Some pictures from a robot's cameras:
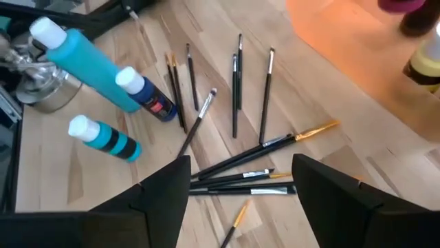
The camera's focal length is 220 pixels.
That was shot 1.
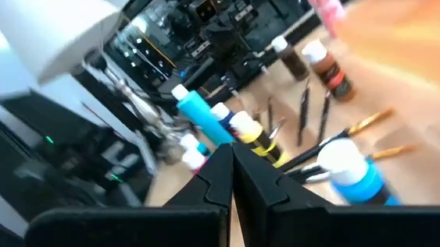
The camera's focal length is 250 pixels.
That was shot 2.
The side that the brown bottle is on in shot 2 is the right.
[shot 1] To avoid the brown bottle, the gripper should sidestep left.
